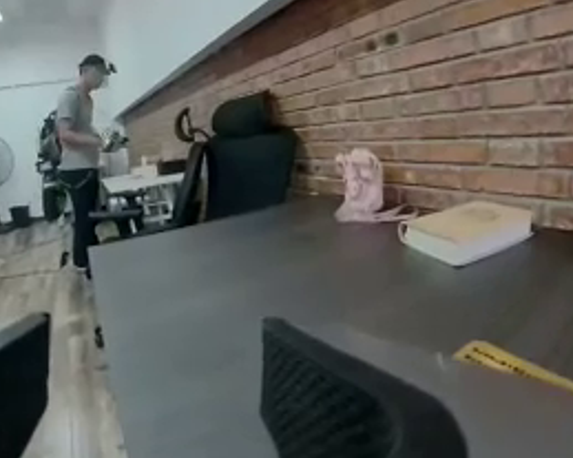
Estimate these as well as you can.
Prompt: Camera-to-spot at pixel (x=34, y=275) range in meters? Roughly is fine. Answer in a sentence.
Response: I'd say 2.3 m.

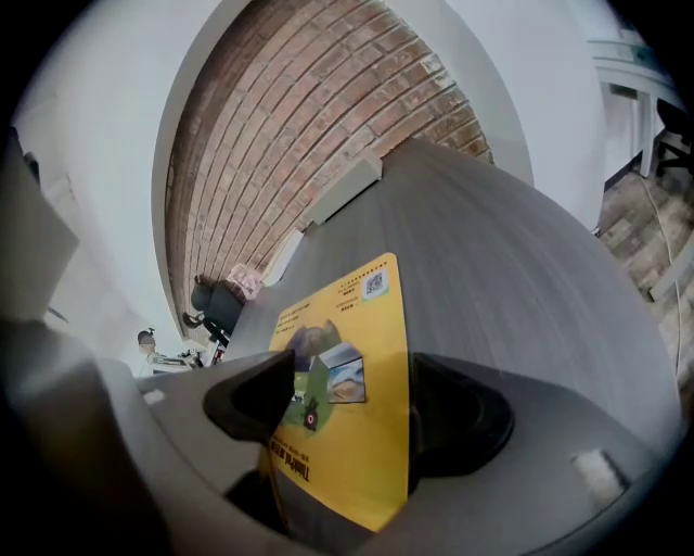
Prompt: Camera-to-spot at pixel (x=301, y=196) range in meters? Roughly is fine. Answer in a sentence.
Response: I'd say 0.6 m.

